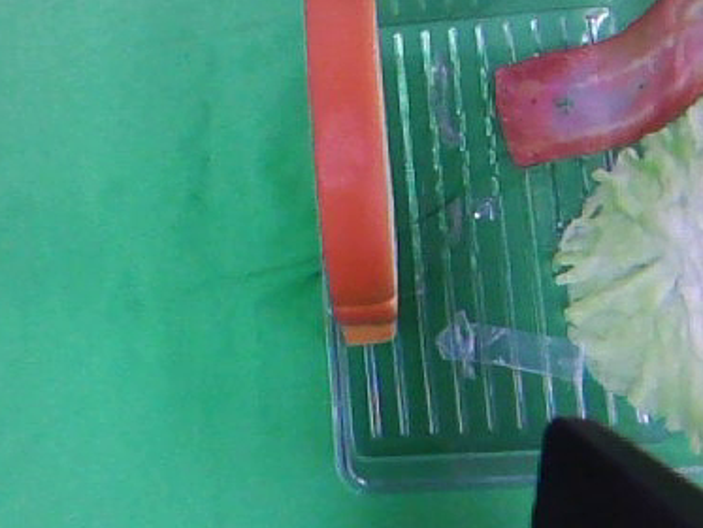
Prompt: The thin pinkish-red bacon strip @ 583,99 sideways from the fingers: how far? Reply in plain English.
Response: Best guess: 5.9 in right.

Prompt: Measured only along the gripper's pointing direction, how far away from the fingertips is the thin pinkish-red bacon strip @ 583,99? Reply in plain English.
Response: That'd be 10.4 in.

